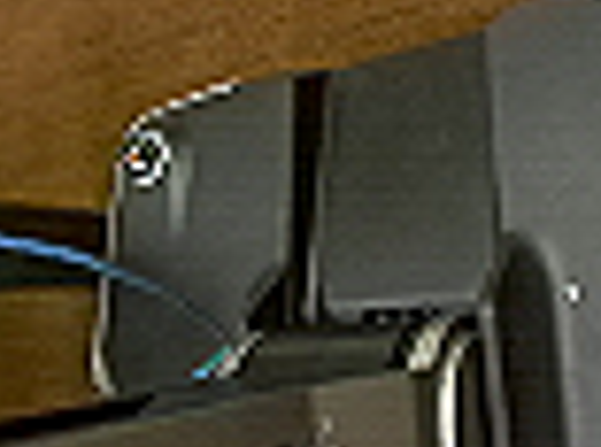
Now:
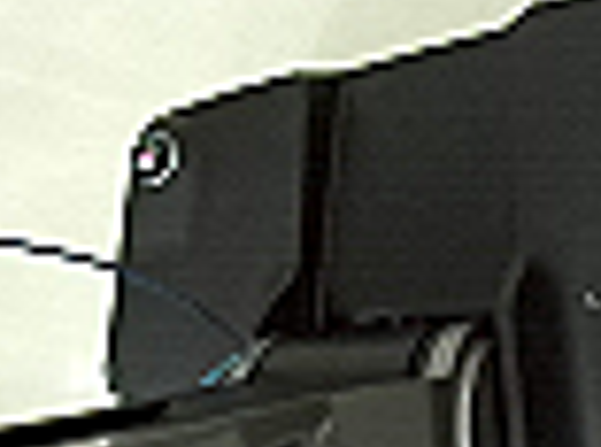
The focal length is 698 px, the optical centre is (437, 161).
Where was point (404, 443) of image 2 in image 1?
[387, 433]
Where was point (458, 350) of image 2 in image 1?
[442, 343]
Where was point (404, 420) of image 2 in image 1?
[388, 411]
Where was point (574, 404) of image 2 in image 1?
[555, 395]
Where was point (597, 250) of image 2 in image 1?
[578, 244]
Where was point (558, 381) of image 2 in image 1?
[540, 372]
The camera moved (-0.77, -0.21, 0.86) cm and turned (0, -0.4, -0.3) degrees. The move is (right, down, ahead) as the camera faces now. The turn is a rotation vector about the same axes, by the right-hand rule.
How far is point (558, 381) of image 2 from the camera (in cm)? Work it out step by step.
Same point in image 1: (540, 372)
Lens distortion: small
Corrected for the turn = (540, 372) rotated by (0, 0.4, 0.3) degrees = (544, 373)
Disparity in x = 544 − 558 = -14 px
Pixels from centre = 544 − 437 = 107 px
Depth = (focal length × move right − pixels from centre × move ahead) ÷ disparity = (698 × (-0.77) − 107 × 0.86) ÷ (-14) = (-537.46 − 92.02) ÷ (-14) = -629.48 ÷ (-14) = 45.0 cm
